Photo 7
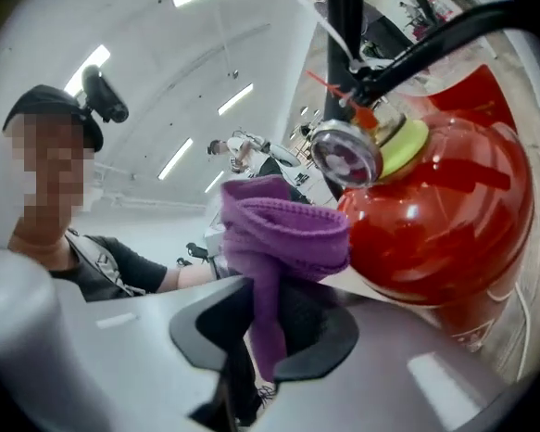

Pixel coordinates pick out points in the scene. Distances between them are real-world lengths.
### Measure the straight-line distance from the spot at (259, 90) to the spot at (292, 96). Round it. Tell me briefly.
Looks like 1.1 m.

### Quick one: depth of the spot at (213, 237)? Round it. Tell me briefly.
Estimated at 0.2 m.

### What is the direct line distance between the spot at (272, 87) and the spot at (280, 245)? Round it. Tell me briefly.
Looks like 5.7 m.

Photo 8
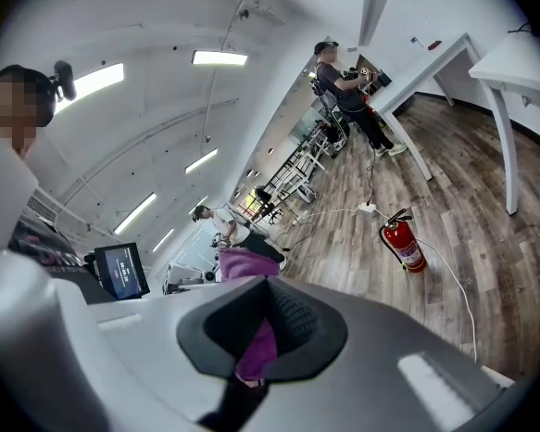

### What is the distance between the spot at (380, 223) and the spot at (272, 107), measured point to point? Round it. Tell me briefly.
4.0 m

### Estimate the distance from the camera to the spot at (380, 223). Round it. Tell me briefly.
It's roughly 1.1 m from the lens.

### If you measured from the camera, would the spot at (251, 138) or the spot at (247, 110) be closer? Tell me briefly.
The spot at (247, 110) is closest.

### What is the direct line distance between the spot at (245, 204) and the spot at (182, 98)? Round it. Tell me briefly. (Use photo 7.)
Around 4.1 m.

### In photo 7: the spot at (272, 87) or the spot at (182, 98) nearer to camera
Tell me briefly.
That's the spot at (182, 98).

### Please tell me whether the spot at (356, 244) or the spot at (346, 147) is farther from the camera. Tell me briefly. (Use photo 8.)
My answer is the spot at (346, 147).

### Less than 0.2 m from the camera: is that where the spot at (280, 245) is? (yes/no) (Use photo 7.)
yes

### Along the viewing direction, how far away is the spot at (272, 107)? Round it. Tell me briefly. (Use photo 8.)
Maybe 3.4 m.

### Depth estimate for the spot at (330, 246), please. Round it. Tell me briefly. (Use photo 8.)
Its depth is about 1.5 m.

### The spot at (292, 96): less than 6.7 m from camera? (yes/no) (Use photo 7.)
yes

